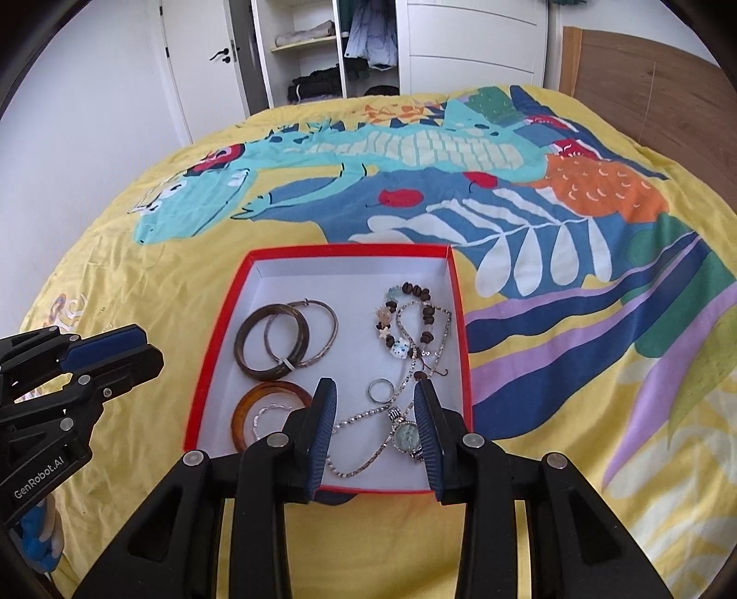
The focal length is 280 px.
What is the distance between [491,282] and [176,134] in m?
2.69

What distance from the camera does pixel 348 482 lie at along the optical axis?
17.6 cm

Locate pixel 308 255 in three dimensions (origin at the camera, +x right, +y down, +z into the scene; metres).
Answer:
(-0.066, -0.058, 0.273)

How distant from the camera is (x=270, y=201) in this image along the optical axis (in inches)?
15.77

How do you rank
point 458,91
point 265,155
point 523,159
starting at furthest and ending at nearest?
point 458,91 > point 265,155 > point 523,159

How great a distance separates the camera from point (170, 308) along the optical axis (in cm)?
29.1

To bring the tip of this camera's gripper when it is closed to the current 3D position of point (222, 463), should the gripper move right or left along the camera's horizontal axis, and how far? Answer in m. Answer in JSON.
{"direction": "left", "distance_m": 0.047}

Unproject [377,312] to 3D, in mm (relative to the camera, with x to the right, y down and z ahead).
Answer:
(2, -2, 257)

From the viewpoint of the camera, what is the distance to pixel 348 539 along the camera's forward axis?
14.8 cm

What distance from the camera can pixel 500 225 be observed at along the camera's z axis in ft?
1.05

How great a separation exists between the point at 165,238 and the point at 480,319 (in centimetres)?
50.6

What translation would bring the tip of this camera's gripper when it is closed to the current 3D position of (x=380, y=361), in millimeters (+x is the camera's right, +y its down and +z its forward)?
(3, 2, 103)

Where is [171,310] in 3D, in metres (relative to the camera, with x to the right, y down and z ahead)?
(-0.255, -0.005, 0.289)

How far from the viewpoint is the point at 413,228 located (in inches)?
12.15

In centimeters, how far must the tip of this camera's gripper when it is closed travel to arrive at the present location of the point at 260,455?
6.9

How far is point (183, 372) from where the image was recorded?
0.23 m

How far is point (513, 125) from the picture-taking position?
21.04 inches

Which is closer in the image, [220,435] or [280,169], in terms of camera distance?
[220,435]

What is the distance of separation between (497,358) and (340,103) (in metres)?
1.05

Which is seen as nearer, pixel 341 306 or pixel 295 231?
pixel 341 306

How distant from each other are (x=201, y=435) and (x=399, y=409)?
0.530 ft

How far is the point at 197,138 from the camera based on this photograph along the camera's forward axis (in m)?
1.64

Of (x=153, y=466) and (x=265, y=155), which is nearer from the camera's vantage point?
(x=153, y=466)

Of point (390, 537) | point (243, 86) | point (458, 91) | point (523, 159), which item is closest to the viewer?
point (390, 537)

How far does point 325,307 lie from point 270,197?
10.32 inches

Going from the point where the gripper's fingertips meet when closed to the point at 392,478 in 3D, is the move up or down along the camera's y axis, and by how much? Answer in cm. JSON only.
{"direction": "down", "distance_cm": 7.9}
